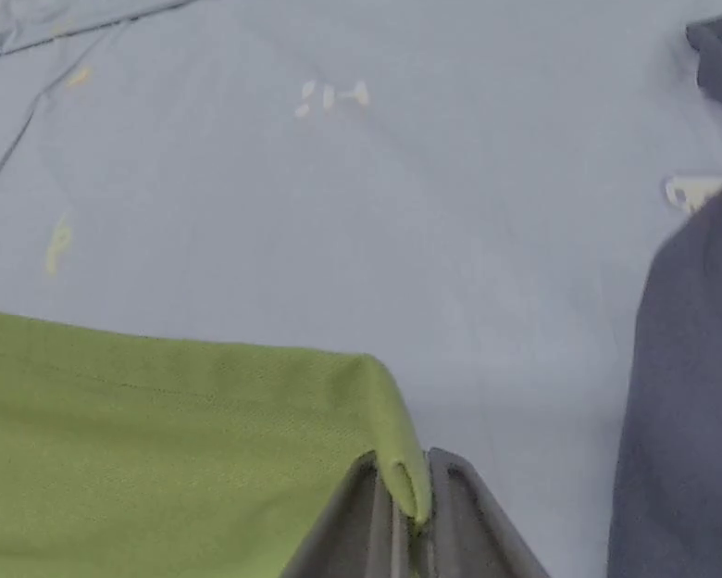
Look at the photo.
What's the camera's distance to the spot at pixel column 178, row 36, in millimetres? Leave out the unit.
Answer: 406
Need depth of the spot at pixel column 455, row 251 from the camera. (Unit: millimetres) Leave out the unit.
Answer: 211
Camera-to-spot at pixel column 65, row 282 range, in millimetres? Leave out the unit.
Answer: 263
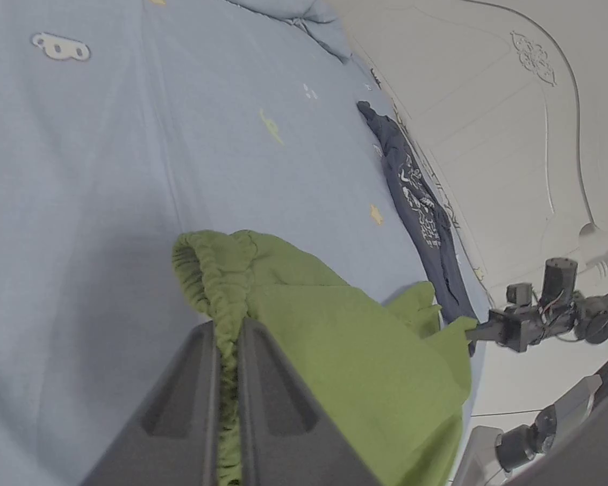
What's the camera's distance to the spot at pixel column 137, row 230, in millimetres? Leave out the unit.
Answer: 153
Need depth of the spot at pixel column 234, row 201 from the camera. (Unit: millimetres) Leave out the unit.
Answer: 227
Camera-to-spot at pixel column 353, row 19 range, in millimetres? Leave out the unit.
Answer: 1043
